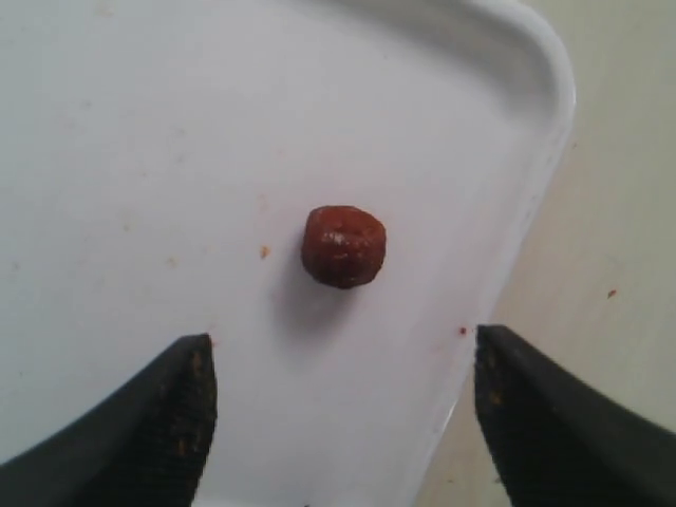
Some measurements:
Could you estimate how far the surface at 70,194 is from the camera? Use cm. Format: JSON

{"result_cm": 13.7}

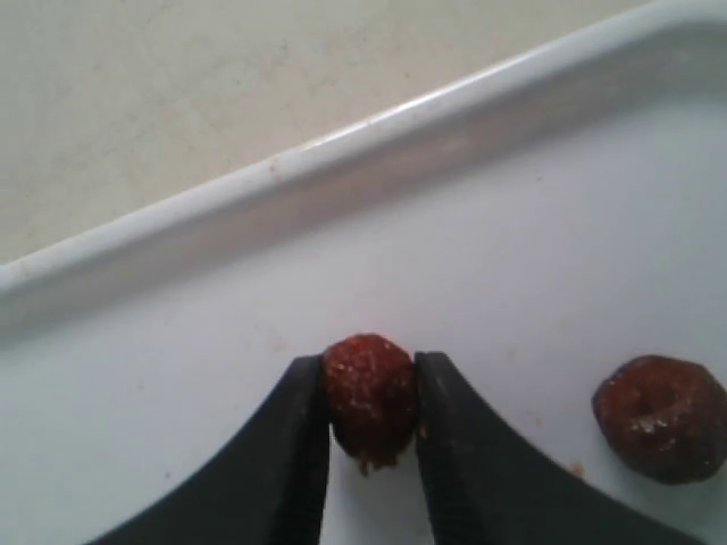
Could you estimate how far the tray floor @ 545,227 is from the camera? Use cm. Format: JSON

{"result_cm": 12.7}

